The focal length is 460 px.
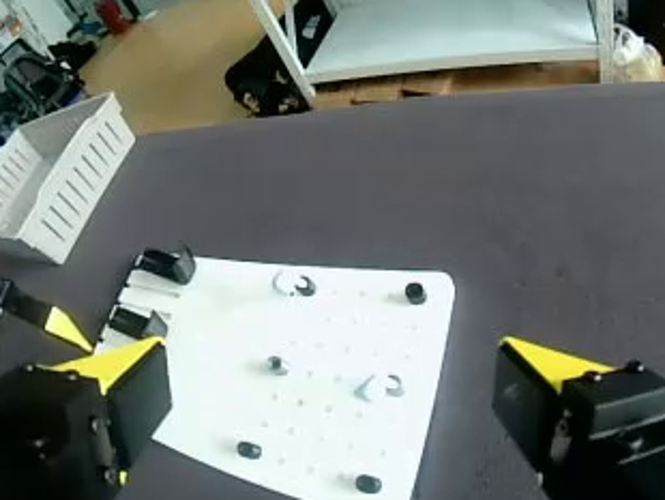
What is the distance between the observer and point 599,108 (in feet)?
1.025

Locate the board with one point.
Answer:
(331,430)

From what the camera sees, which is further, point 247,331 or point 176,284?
point 176,284

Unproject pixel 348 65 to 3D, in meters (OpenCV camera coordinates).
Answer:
(0.058, -0.676, 1.572)

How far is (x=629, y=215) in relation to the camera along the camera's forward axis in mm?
257

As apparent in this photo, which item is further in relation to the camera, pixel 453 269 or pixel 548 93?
pixel 548 93

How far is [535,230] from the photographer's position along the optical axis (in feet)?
0.931

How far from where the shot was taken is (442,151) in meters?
0.355

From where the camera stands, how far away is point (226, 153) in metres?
0.476

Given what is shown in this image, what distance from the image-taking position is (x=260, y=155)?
0.449 meters

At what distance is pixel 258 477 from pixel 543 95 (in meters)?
0.366

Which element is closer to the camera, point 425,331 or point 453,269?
point 425,331

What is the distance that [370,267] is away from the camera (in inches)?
12.73

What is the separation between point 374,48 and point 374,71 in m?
0.119

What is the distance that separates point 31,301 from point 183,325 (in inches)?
5.19

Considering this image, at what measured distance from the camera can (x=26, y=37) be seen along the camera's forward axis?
12.022ft

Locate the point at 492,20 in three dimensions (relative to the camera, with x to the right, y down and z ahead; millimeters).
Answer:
(576, -810, 1403)

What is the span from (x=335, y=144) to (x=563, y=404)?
36.4cm
